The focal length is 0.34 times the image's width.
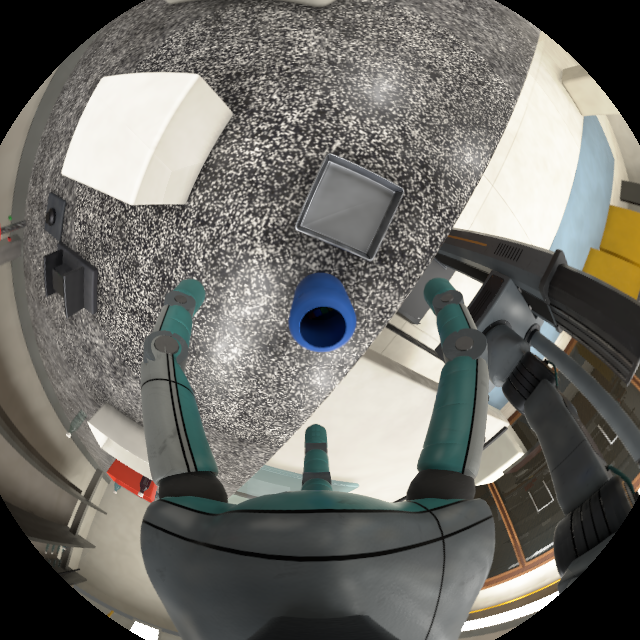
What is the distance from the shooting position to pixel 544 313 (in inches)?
14.39

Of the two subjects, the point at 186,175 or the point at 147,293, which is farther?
the point at 147,293

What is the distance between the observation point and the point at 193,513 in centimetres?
2.6

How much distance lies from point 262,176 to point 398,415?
77.1cm

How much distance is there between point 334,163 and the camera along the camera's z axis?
0.277 meters

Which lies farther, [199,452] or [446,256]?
[446,256]

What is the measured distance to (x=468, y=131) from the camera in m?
0.233

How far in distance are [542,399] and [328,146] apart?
56.7 centimetres

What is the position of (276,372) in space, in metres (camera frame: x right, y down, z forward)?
(-0.092, 0.111, 0.448)

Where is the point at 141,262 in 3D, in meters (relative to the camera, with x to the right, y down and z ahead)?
(-0.358, -0.115, 0.328)

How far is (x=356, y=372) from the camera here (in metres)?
0.582

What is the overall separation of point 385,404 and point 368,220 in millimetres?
556

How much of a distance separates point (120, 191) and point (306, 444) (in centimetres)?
34.3

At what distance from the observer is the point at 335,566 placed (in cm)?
1.3

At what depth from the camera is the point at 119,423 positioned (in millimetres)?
503

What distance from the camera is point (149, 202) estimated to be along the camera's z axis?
198mm

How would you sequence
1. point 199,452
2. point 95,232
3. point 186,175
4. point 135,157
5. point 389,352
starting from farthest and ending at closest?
point 389,352 > point 95,232 > point 186,175 > point 135,157 > point 199,452

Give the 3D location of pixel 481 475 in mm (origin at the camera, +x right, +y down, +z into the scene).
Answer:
(1698, 1635, 1448)

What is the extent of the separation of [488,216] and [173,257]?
1.732 m

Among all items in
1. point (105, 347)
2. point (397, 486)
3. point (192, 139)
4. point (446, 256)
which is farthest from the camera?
point (397, 486)

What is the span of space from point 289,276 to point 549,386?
52.3 centimetres

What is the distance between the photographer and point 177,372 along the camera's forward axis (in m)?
0.059

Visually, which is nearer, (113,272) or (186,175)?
(186,175)
